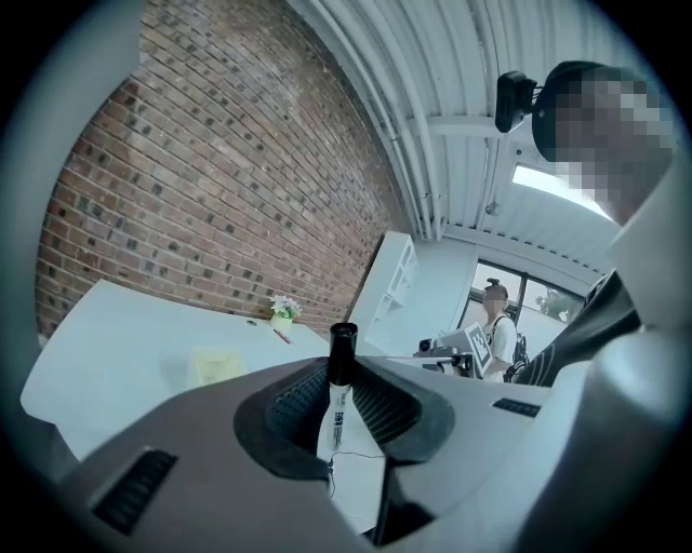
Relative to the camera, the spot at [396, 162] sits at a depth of 148 cm.
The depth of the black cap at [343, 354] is 10 cm.
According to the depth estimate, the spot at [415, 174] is 148 cm from the camera.
